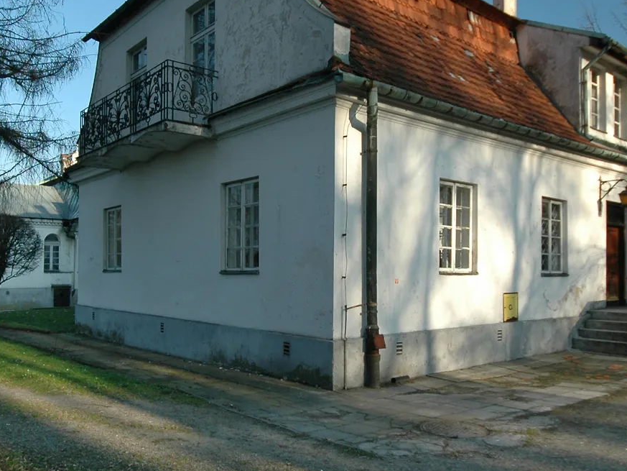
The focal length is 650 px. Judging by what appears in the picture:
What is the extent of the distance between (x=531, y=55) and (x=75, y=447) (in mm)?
13519

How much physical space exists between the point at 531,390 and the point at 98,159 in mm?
9282

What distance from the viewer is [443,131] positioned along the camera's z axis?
34.9 ft

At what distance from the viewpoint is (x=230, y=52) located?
11146 mm

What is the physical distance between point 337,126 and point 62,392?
5.04 meters

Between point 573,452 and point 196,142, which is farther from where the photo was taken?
point 196,142

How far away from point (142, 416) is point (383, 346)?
369 centimetres

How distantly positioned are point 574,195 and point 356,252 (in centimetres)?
678

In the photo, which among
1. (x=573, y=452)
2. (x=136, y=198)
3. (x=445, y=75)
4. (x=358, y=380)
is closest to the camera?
(x=573, y=452)

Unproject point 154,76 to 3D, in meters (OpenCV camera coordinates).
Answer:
(-2.91, -2.87, 11.64)

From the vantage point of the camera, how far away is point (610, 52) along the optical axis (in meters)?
15.4

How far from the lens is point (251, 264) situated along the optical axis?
10.6m

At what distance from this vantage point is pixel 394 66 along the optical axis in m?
10.2

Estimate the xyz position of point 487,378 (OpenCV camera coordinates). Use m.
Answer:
(2.64, 2.19, 10.06)

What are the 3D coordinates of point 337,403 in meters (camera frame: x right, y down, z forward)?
(0.28, 2.11, 8.13)

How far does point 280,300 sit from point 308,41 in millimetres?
3826

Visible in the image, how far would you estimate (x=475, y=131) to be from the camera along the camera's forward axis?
11.2 m

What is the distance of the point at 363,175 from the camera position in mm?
9291

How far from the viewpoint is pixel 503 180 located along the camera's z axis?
469 inches

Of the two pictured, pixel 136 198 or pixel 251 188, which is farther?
pixel 136 198

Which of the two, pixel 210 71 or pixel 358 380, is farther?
pixel 210 71

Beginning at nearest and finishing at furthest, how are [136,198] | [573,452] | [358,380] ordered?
1. [573,452]
2. [358,380]
3. [136,198]

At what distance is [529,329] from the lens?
12.4 m
